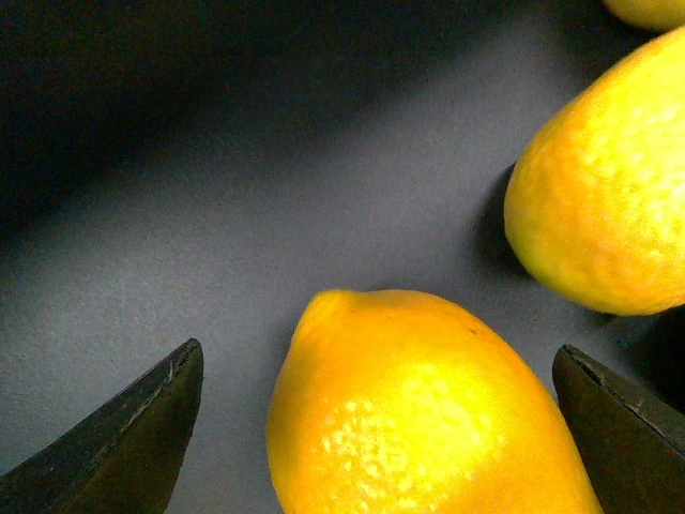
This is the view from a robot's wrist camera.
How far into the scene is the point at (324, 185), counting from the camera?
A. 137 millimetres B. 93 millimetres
A
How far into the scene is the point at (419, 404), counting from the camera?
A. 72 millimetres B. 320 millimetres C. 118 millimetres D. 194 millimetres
A
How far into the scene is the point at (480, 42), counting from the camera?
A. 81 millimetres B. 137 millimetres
B
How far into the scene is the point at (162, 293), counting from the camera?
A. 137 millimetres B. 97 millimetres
A
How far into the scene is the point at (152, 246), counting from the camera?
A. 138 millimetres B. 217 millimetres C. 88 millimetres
A
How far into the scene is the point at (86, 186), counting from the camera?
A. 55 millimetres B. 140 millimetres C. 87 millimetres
B
